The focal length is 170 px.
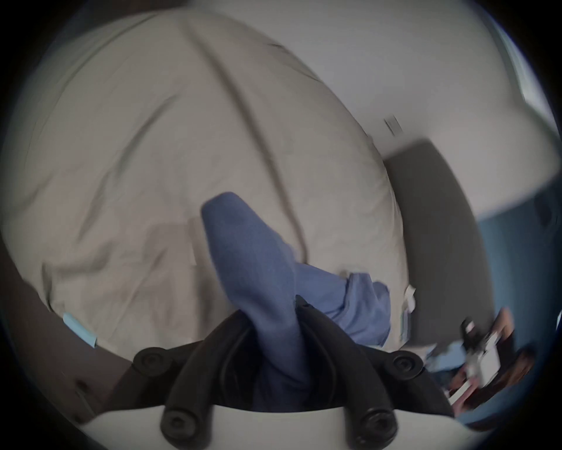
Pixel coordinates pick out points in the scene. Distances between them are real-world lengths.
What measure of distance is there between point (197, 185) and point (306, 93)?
675mm

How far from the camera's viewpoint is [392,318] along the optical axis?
464 mm

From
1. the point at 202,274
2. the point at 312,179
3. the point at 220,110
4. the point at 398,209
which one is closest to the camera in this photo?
the point at 202,274

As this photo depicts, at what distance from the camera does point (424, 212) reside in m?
0.77

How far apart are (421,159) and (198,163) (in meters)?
1.46

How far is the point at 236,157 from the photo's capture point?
0.797 ft

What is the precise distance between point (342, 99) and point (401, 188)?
0.80 metres

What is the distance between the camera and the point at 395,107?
0.88 m

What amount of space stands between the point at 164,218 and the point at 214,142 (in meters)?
0.14

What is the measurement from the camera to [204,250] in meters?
0.18

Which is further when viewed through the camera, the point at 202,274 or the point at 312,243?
the point at 312,243

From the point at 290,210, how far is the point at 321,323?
0.750ft

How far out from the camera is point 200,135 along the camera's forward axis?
211 mm

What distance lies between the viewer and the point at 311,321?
0.240 feet

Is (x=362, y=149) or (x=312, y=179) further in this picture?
(x=362, y=149)

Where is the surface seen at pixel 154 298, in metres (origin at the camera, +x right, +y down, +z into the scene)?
(-0.131, 0.076, 0.130)

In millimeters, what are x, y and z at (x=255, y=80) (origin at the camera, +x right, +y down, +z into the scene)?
(-74, -419, 357)

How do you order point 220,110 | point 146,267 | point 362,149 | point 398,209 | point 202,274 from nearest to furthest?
1. point 146,267
2. point 202,274
3. point 220,110
4. point 362,149
5. point 398,209

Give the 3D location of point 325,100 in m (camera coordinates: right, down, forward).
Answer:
(0.239, -0.681, 0.716)

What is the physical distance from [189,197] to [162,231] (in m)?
0.05

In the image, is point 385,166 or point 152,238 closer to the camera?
point 152,238

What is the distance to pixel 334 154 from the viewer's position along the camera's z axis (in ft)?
1.62

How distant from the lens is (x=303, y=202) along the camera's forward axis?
1.036 feet
